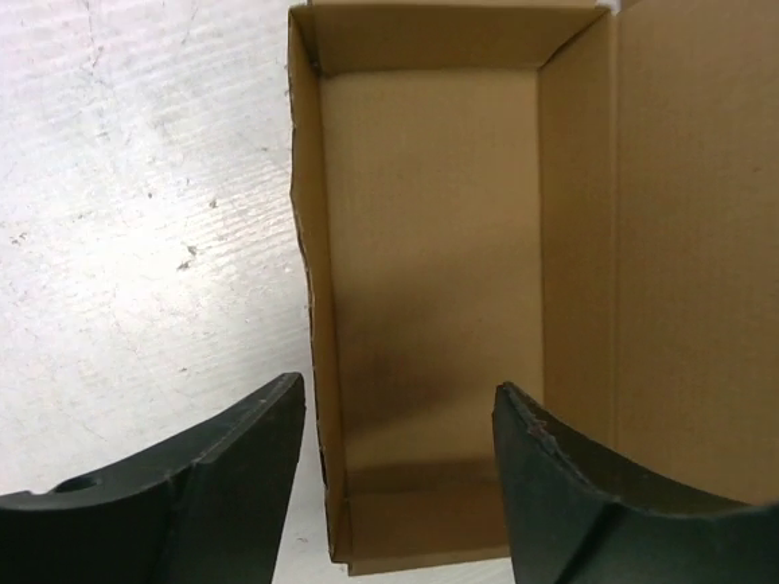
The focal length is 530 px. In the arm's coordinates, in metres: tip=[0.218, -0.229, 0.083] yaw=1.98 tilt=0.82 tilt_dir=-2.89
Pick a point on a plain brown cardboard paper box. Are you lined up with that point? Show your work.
Plain brown cardboard paper box: pixel (576, 202)
Spot straight below the gripper: (376, 357)
Gap right in the image ≈ 0.071 m
Gap up in the image ≈ 0.060 m
Image right, in the arm's axes = (cos(yaw), sin(yaw)) = (cos(1.98), sin(1.98)) = (-0.398, 0.917)
Image up, in the arm's axes = (-sin(yaw), cos(yaw)) = (-0.917, -0.398)
Move = gap right × image right + gap up × image up = 0.071 × (-0.398, 0.917) + 0.060 × (-0.917, -0.398) = (-0.083, 0.041) m
Goal = tip + move = (0.218, -0.229) + (-0.083, 0.041) = (0.135, -0.188) m
Length of the move = √((-0.083)² + 0.041²) = 0.093 m
Lined up (within 0.02 m)? 0.093 ≥ 0.02, so no
